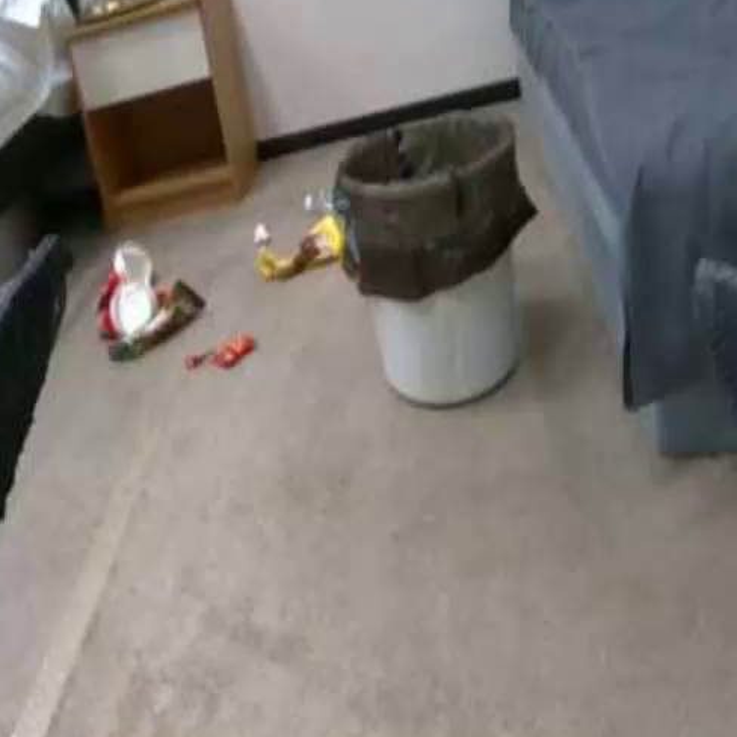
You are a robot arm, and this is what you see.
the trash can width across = 21.2 cm.
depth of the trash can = 93.0 cm.
